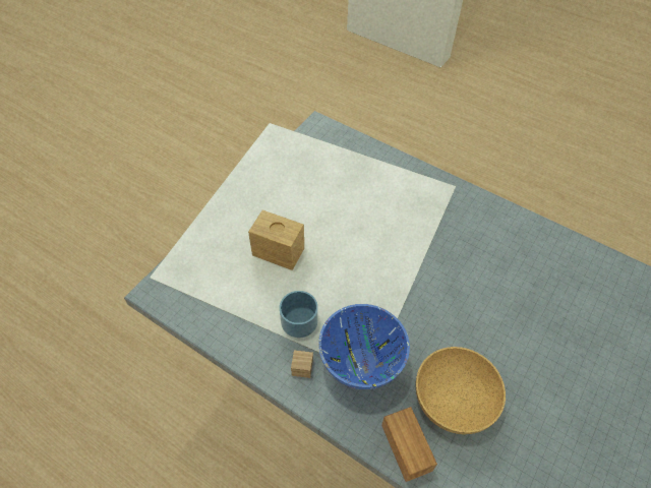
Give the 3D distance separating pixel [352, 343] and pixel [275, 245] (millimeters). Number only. 195
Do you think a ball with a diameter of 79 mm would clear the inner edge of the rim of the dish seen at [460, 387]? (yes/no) yes
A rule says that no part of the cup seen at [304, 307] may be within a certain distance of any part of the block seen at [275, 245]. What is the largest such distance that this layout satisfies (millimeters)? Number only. 65
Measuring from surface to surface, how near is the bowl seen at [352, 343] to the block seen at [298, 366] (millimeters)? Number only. 21
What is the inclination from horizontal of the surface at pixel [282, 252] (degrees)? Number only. 90
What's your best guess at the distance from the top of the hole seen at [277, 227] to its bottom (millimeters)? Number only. 5
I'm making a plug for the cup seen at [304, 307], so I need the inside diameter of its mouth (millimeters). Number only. 53
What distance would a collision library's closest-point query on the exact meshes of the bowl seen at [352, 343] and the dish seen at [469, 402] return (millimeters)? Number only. 26
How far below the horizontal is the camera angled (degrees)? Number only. 54
